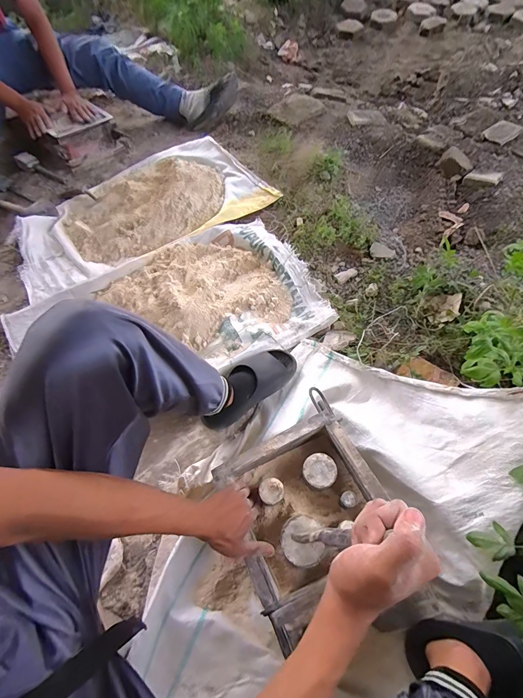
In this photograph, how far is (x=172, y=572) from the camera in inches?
21.57

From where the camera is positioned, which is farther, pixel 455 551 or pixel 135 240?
pixel 135 240

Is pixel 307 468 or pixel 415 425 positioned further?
pixel 415 425

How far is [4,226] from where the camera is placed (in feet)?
3.799

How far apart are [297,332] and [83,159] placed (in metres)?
1.108

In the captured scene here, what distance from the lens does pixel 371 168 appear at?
119.3cm

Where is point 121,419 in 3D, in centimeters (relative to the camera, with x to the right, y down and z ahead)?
(-15.4, 7.9, 35.1)

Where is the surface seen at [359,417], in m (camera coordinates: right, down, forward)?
(0.210, 0.150, 0.681)

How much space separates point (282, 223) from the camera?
1076 mm

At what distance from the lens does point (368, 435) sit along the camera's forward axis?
631 mm

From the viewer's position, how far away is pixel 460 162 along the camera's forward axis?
1.124m

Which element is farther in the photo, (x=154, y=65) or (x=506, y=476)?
(x=154, y=65)

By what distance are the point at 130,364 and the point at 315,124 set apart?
1.354m

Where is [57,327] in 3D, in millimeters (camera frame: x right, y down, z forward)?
(-190, -19, 300)

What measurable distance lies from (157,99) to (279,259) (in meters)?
1.235

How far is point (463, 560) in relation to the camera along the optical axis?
51.2 centimetres

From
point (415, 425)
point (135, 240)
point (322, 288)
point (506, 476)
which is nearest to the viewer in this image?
point (506, 476)

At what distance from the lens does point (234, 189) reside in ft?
3.759

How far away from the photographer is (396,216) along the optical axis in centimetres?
106.7

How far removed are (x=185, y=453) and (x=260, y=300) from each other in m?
0.445

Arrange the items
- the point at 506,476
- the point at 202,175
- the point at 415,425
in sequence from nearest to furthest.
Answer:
1. the point at 506,476
2. the point at 415,425
3. the point at 202,175

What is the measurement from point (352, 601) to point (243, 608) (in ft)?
1.417

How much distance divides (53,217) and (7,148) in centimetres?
53.7
